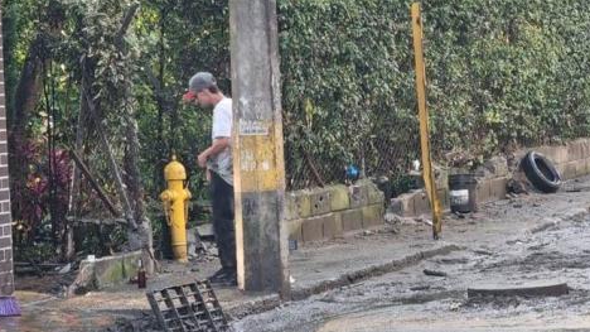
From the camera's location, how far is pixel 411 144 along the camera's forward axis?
60.7 ft

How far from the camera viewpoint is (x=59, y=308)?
12.0m

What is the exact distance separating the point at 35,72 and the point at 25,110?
0.36 metres

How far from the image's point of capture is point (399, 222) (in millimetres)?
17442

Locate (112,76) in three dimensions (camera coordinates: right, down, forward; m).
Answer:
(-1.56, -0.77, 13.73)

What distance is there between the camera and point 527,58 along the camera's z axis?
68.0 ft

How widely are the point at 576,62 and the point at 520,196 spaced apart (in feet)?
11.1

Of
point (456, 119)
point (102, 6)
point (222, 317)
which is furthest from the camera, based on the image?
point (456, 119)

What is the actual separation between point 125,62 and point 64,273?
188 centimetres

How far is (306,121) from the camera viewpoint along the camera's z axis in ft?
53.8

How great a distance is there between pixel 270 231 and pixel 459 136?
7.23 m

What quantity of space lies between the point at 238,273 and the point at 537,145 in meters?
9.47

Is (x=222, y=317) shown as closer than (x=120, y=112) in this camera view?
Yes

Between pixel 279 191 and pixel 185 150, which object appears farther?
pixel 185 150

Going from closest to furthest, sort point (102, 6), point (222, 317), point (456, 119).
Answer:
1. point (222, 317)
2. point (102, 6)
3. point (456, 119)

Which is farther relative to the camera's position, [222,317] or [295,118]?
[295,118]

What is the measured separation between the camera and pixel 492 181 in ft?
63.9

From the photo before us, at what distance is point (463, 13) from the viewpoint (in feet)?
62.6

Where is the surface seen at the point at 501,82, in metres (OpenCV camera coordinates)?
(2.59, -1.05, 20.05)

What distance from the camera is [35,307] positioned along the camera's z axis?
1208cm

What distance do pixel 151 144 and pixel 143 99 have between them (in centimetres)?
44

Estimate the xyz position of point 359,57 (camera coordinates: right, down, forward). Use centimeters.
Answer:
(70, -116, 1710)

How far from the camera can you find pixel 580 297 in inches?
465
